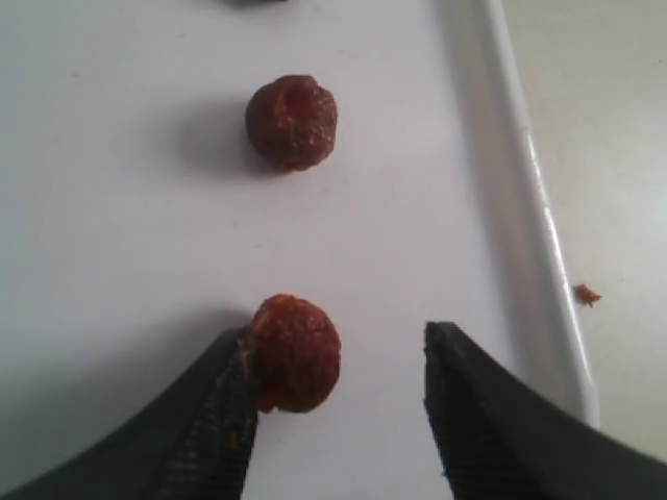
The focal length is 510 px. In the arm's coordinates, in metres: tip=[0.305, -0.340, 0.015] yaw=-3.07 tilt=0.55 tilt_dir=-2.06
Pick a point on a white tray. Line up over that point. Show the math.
White tray: at (149, 234)
Spot straight below the gripper: (332, 359)
Error right in the image ≈ -0.043 m
Error up in the image ≈ 0.031 m
Image right, in the arm's axes = (cos(yaw), sin(yaw)) = (cos(-3.07), sin(-3.07)) = (-0.997, -0.072)
Image up, in the arm's axes = (-sin(yaw), cos(yaw)) = (0.072, -0.997)
Move = error right · image right + error up · image up = -0.043 · (-0.997, -0.072) + 0.031 · (0.072, -0.997) = (0.045, -0.028) m
Goal = tip + move = (0.305, -0.340) + (0.045, -0.028) = (0.350, -0.368) m
Distance to move = √(0.045² + (-0.028)²) = 0.053 m
Lined up before moving (within 0.02 m)? 0.053 ≥ 0.02, so no
